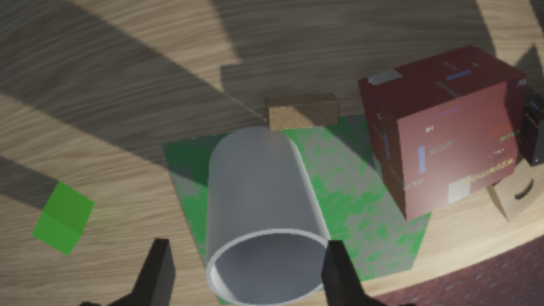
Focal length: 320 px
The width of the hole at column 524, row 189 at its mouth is 0.031m.
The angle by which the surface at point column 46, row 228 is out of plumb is 90 degrees.
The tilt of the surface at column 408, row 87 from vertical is 0 degrees.
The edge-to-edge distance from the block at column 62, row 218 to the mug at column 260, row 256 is 0.112m.
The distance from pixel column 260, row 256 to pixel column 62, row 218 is 0.163m.
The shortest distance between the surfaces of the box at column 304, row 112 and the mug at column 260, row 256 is 0.005m.
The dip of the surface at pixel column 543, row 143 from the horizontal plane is 12 degrees.
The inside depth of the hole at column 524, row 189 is 0.004m.
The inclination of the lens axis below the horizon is 57 degrees.
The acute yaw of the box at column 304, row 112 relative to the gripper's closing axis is 6 degrees.
